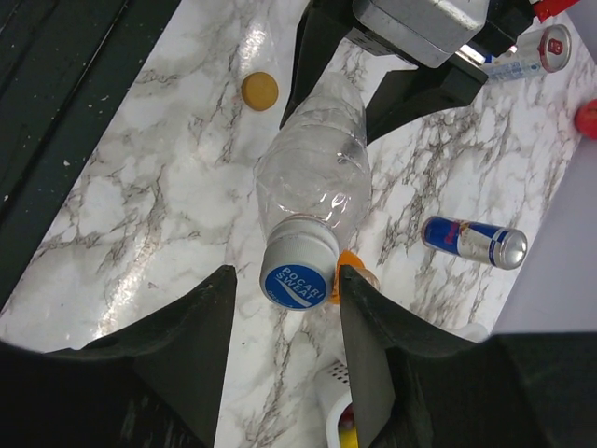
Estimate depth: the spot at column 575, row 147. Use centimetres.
71.2 centimetres
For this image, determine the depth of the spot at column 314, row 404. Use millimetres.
515 millimetres
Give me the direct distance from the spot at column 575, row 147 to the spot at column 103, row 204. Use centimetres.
82.6 centimetres
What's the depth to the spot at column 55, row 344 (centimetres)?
35.4 centimetres
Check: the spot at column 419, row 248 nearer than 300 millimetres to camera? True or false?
false
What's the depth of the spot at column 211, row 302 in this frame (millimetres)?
108 millimetres
